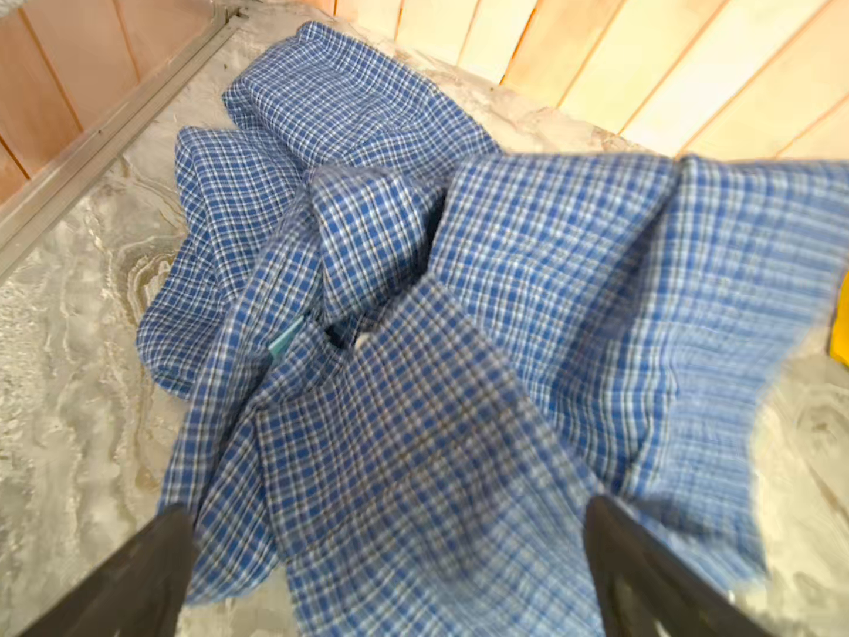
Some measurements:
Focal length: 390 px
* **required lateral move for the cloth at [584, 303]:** Right.
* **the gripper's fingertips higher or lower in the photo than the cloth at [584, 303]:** Lower.
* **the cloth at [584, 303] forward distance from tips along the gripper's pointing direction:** 8 cm.
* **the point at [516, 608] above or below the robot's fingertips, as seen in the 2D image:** Below.
